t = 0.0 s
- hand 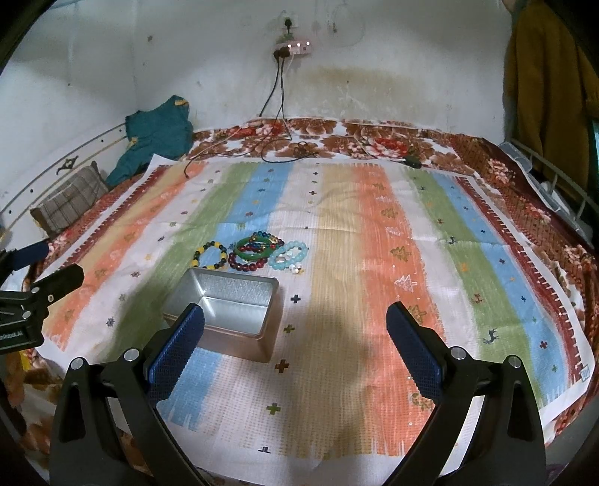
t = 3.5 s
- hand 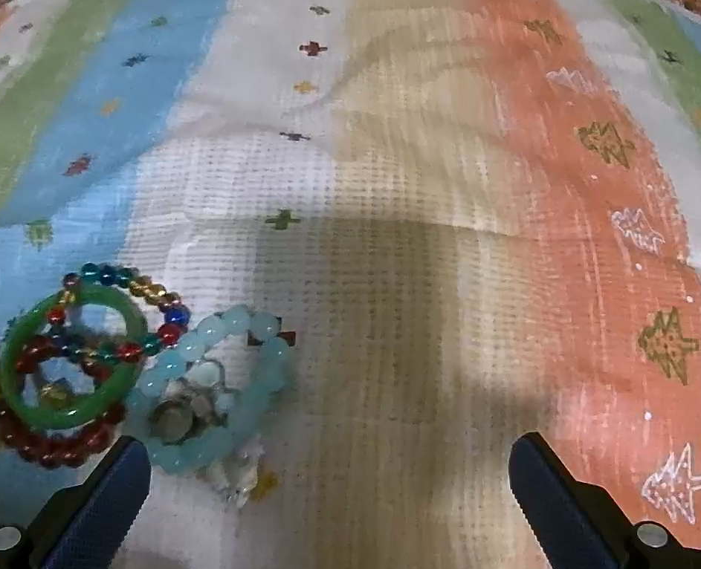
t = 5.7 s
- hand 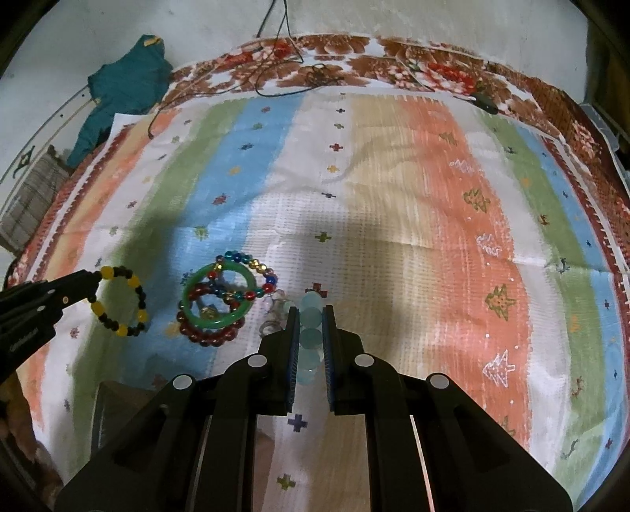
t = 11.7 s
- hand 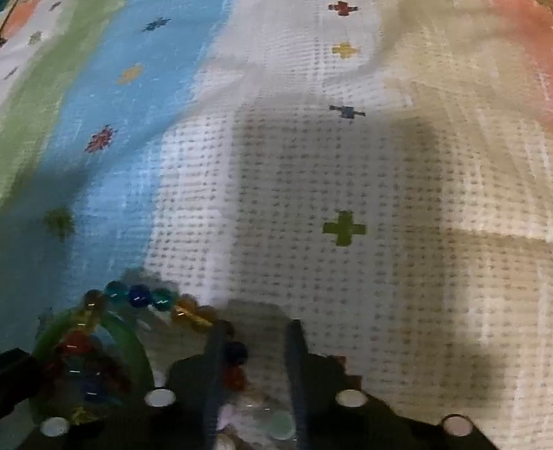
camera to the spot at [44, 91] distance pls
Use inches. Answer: I'd estimate 9.1 inches.
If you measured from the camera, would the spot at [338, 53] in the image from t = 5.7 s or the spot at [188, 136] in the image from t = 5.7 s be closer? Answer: The spot at [188, 136] in the image from t = 5.7 s is nearer the lens.
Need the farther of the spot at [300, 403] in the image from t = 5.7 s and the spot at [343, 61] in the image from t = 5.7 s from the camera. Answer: The spot at [343, 61] in the image from t = 5.7 s, by depth.
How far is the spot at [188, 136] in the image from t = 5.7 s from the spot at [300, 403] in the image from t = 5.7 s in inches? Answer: I'd say 19.5 inches.
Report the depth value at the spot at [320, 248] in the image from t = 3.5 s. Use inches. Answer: Looks like 8.2 inches.
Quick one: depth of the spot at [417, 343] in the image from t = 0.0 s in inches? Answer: Maybe 3.0 inches.
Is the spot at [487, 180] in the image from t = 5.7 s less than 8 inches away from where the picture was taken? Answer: No
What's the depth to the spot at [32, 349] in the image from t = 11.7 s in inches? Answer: That's 5.5 inches.
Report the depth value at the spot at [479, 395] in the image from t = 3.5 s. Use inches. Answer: The spot at [479, 395] in the image from t = 3.5 s sits about 7.0 inches away.
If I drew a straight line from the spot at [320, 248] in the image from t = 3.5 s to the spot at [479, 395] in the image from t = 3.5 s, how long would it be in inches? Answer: ~3.7 inches
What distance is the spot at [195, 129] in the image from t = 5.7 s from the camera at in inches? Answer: I'd say 16.2 inches.
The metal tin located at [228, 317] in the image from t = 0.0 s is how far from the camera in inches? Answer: Roughly 12.7 inches from the viewpoint.
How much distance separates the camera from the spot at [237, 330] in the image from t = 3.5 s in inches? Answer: 7.4 inches.
